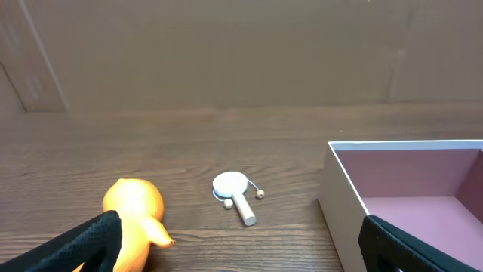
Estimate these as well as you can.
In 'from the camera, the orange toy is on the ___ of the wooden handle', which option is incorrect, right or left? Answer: right
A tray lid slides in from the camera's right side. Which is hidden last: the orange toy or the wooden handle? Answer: the orange toy
